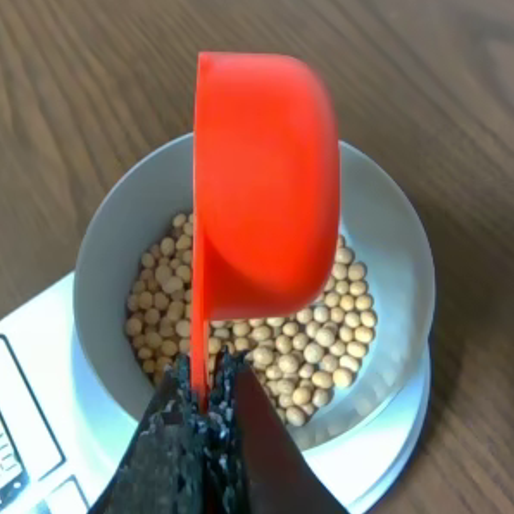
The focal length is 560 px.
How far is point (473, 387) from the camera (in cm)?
23.6
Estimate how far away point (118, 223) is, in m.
0.216
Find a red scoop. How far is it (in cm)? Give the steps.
Pixel: (261, 178)
Edge pixels: (195, 225), (337, 228)
Apparent span = √((337 - 195)² + (228 - 225)²) = 142 px
True span ≈ 2.6 cm
Distance from the camera = focal length × true span / apparent span = 560 × 2.6 / 142 = 10.3 cm
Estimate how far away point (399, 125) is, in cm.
29.9
